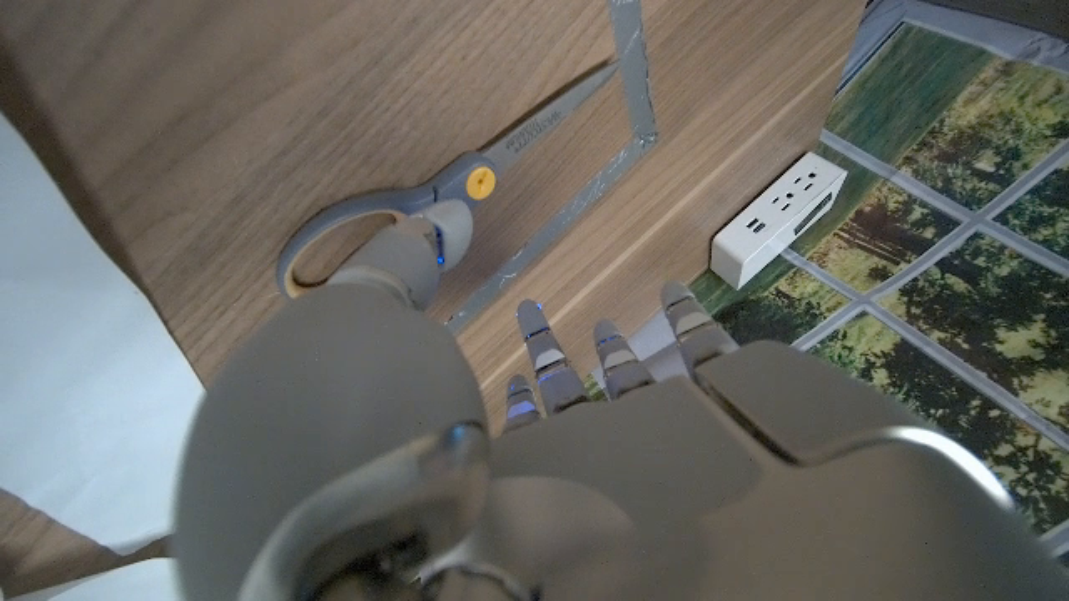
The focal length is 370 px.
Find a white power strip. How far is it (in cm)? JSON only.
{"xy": [792, 202], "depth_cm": 40.1}
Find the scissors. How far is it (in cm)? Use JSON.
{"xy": [465, 182], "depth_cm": 18.5}
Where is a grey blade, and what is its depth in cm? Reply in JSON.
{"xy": [528, 132], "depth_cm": 19.4}
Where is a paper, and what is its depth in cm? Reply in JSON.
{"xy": [102, 389], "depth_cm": 16.5}
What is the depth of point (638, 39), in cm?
20.2
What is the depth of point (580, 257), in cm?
30.9
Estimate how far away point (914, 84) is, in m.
0.425
